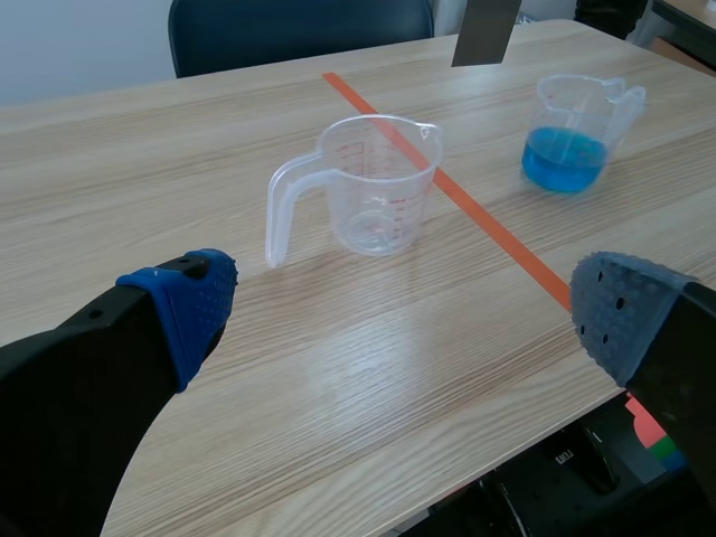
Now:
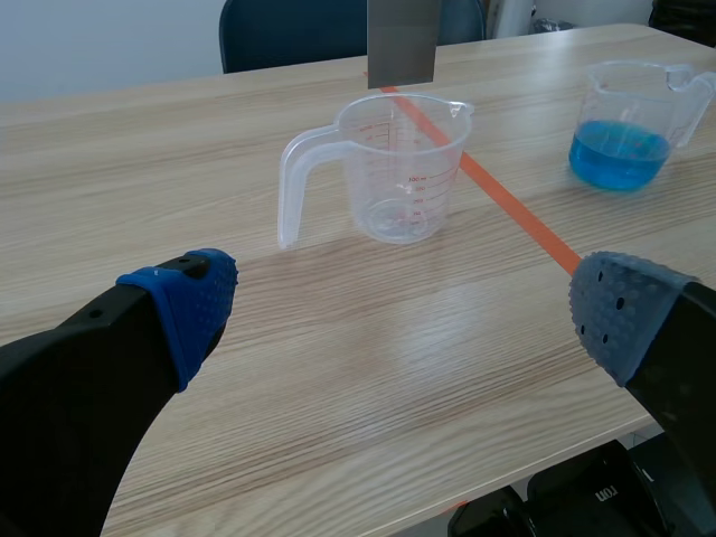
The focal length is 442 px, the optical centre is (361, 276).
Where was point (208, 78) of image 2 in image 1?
[164, 84]
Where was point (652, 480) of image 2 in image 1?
[601, 441]
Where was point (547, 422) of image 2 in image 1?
[524, 411]
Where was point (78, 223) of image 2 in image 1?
[58, 251]
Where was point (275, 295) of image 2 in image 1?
[271, 314]
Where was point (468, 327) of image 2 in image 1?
[449, 331]
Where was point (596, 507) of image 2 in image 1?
[557, 469]
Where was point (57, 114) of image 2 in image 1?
[6, 129]
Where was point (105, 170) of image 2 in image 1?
[74, 191]
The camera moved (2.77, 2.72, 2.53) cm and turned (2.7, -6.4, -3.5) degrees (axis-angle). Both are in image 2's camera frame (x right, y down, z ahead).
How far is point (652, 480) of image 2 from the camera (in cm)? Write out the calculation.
Match in image 1: (601, 441)
Lens distortion: small
Corrected for the turn = (601, 441) rotated by (-2.7, 6.4, 3.5) degrees = (663, 495)
Shift in y = 495 − 480 = 15 px
Pixels from centre = 495 − 276 = 219 px
Depth = (focal length × move down − pixels from centre × move ahead) ÷ shift = (442 × 2.72 − 219 × 2.53) ÷ 15 = (1202.24 − 554.07) ÷ 15 = 648.17 ÷ 15 = 43.2 cm
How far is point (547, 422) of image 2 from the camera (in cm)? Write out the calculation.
Match in image 1: (524, 411)
Lens distortion: small
Corrected for the turn = (524, 411) rotated by (-2.7, 6.4, 3.5) degrees = (576, 453)
Shift in y = 453 − 422 = 31 px
Pixels from centre = 453 − 276 = 177 px
Depth = (focal length × move down − pixels from centre × move ahead) ÷ shift = (442 × 2.72 − 177 × 2.53) ÷ 31 = (1202.24 − 447.81) ÷ 31 = 754.43 ÷ 31 = 24.3 cm
